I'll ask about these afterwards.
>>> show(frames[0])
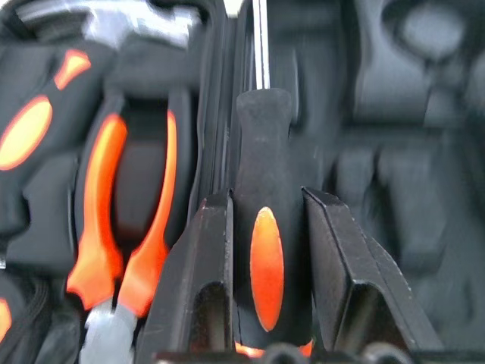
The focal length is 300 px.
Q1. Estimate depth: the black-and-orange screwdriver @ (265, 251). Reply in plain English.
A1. The black-and-orange screwdriver @ (265, 251) sits 7.7 centimeters from the camera.

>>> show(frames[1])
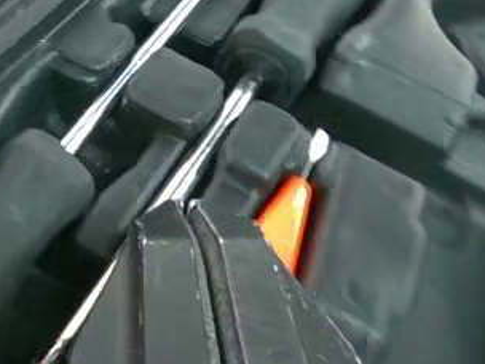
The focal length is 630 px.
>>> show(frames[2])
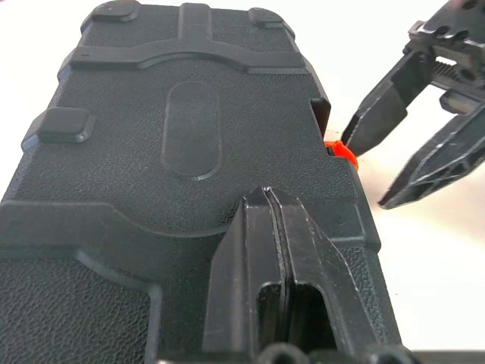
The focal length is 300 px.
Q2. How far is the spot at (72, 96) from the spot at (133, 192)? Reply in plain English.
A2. The vector from the spot at (72, 96) to the spot at (133, 192) has a length of 6.0 centimeters.

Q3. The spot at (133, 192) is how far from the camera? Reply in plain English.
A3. Looking through the camera, the spot at (133, 192) is about 10.6 centimeters away.

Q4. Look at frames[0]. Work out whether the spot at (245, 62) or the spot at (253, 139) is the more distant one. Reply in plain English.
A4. Between the spot at (253, 139) and the spot at (245, 62), the one that lies farther from the camera is the spot at (245, 62).

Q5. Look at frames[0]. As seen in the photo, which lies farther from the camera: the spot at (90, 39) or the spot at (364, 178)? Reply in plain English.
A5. Ranking the spot at (90, 39) and the spot at (364, 178) by depth, the farther comes out as the spot at (90, 39).

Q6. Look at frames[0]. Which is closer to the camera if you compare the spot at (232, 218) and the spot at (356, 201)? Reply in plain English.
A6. Depth-wise, of the spot at (232, 218) and the spot at (356, 201), the nearer is the spot at (232, 218).

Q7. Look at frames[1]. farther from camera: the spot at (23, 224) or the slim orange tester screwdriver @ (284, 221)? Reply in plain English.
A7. From the camera's viewpoint, the farther of the spot at (23, 224) and the slim orange tester screwdriver @ (284, 221) is the slim orange tester screwdriver @ (284, 221).

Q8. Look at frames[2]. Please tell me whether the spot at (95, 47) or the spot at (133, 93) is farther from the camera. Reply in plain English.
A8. Of the pair the spot at (95, 47) and the spot at (133, 93), the one farther out is the spot at (95, 47).

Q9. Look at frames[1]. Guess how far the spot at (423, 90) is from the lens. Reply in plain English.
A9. Relative to the camera, the spot at (423, 90) sits at a depth of 15.8 centimeters.

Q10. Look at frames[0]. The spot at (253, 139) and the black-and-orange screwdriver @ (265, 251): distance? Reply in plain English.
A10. The direct distance between the spot at (253, 139) and the black-and-orange screwdriver @ (265, 251) works out to 3.7 centimeters.

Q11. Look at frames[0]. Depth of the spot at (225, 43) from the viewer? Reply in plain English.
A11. The scene depth at the spot at (225, 43) is 14.2 centimeters.

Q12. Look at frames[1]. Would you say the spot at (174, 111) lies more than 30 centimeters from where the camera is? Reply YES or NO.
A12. NO

